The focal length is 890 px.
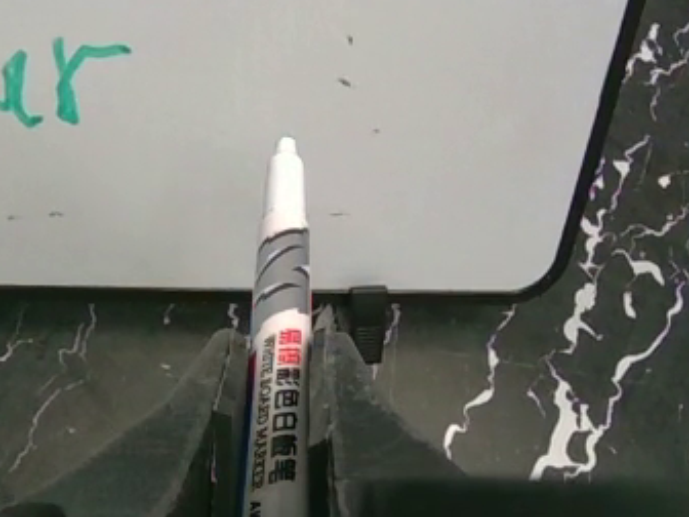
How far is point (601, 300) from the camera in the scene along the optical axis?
372 mm

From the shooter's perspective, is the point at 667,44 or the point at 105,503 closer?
the point at 105,503

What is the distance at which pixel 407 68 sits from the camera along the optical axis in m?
0.253

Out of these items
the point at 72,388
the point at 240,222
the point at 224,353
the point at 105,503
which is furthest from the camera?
the point at 72,388

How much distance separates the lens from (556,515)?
0.033 meters

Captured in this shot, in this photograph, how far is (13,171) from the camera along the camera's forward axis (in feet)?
0.854

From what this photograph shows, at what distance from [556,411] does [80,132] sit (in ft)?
0.678

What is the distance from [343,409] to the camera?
0.108 m

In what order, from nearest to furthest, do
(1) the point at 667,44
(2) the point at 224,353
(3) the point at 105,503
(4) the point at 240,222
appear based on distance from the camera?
(3) the point at 105,503 < (2) the point at 224,353 < (4) the point at 240,222 < (1) the point at 667,44

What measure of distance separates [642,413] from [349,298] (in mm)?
137

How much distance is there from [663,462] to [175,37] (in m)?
0.245

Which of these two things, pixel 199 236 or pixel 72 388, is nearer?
pixel 199 236

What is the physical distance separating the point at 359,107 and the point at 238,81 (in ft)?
0.117

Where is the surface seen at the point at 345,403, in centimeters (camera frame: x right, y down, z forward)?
(0.0, 1.8, 11.0)

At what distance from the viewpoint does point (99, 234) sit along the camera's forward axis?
0.274 m

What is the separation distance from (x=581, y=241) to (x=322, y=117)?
16.6cm

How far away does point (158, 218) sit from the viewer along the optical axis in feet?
0.894

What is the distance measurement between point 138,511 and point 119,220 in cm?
20.5

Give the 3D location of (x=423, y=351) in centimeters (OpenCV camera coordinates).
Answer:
(3.0, 3.6, 34.4)

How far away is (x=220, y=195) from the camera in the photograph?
10.64 inches

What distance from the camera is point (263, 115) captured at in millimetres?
258

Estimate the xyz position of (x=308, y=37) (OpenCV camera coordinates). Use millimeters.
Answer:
(-10, -61, 246)

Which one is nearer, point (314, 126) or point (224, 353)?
point (224, 353)
